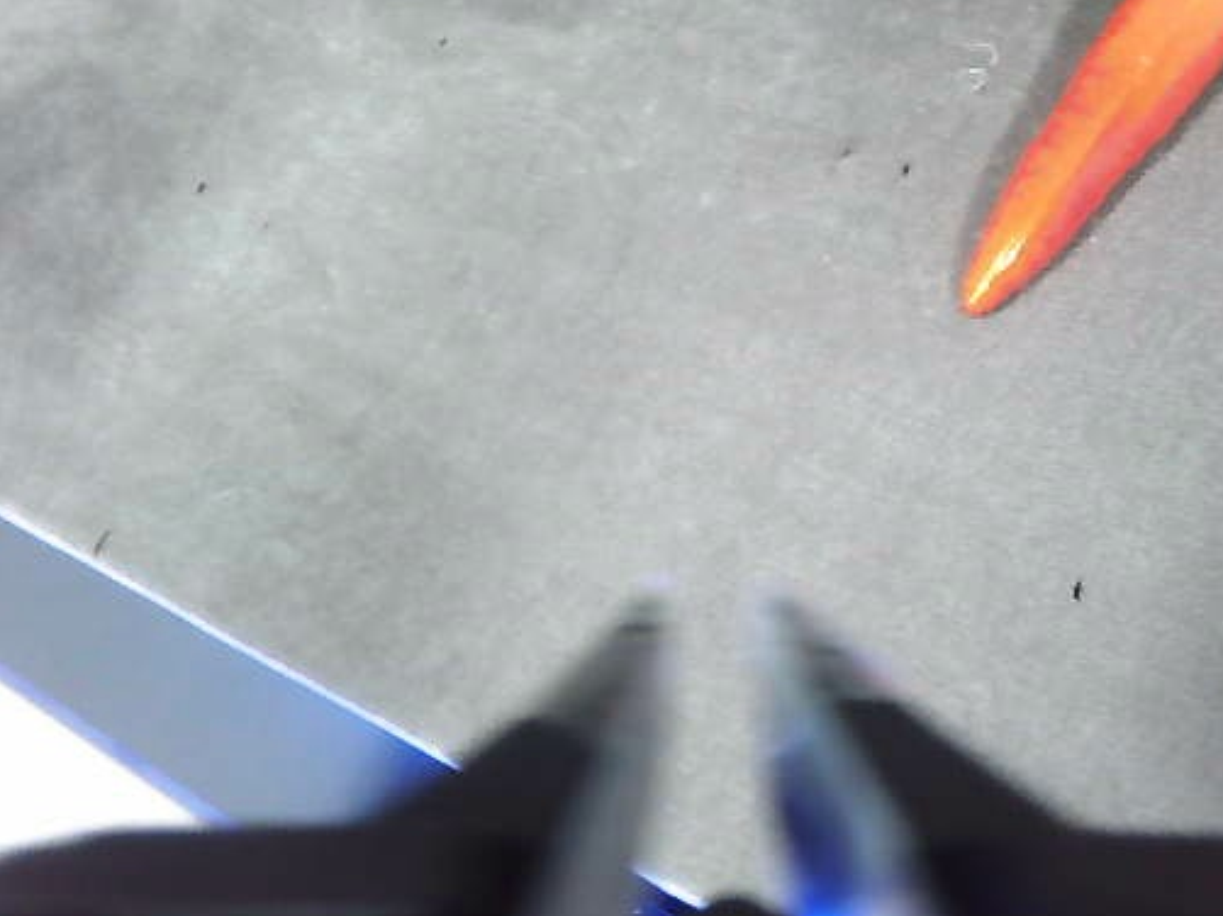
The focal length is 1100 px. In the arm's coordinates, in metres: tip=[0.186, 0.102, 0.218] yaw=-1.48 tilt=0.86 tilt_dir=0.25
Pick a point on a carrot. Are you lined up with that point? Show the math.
Carrot: at (1170, 35)
Where the gripper would land if it went straight down: (839, 824)
Offset right in the image ≈ 0.123 m
Offset up in the image ≈ 0.238 m
Image right, in the arm's axes = (cos(yaw), sin(yaw)) = (cos(-1.48), sin(-1.48)) = (0.091, -0.996)
Image up, in the arm's axes = (-sin(yaw), cos(yaw)) = (0.996, 0.091)
Move = offset right × image right + offset up × image up = 0.123 × (0.091, -0.996) + 0.238 × (0.996, 0.091) = (0.248, -0.101) m
Target = tip + move = (0.186, 0.102) + (0.248, -0.101) = (0.434, 0.001) m
Length of the move = √(0.248² + (-0.101)²) = 0.268 m
Lined up (within 0.02 m)? 0.268 ≥ 0.02, so no
